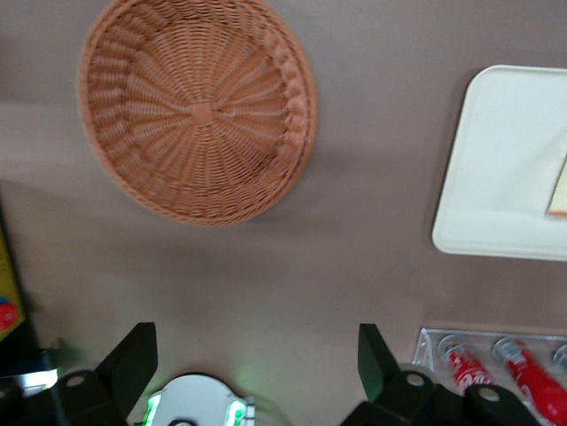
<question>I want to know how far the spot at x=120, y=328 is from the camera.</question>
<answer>Roughly 62.0 centimetres from the viewpoint.</answer>
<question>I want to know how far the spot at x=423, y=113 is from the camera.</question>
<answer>Roughly 46.1 centimetres from the viewpoint.</answer>
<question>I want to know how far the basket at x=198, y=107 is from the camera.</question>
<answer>Roughly 46.1 centimetres from the viewpoint.</answer>
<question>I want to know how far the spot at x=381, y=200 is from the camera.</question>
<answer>Roughly 51.0 centimetres from the viewpoint.</answer>
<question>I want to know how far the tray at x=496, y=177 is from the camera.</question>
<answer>Roughly 49.0 centimetres from the viewpoint.</answer>
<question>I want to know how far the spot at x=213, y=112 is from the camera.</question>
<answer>Roughly 46.2 centimetres from the viewpoint.</answer>
